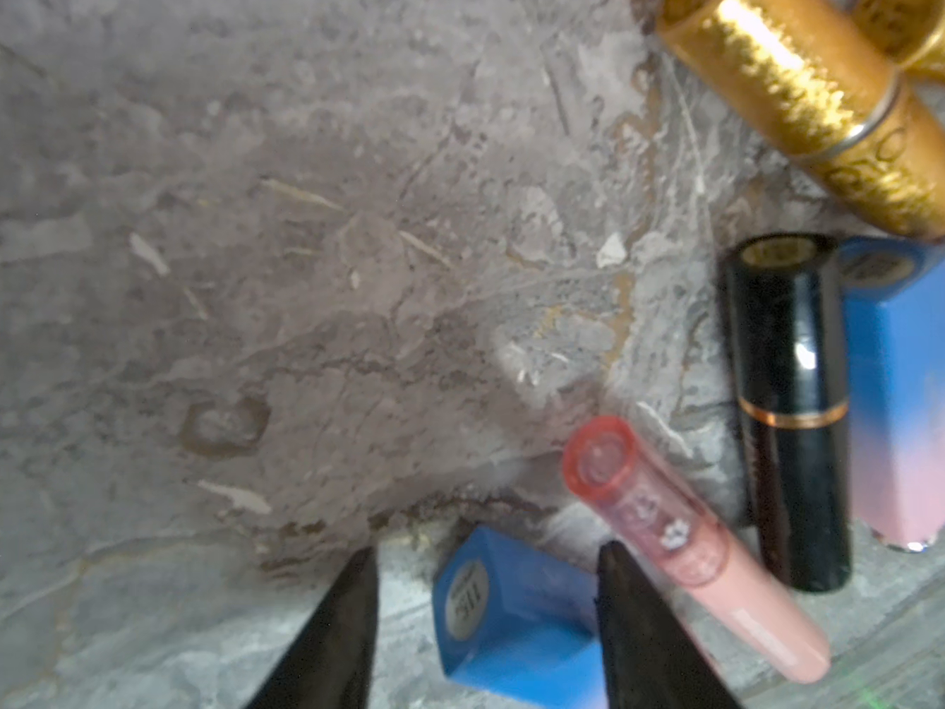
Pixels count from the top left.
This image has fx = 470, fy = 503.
Suppose the frame were flipped horizontally; would the blue-and-pink lipstick then be rightward of the pink tube? -> Yes
After turning the printed photo 360 degrees, which side of the blue-and-pink lipstick is the pink tube on, right or left? -> Right
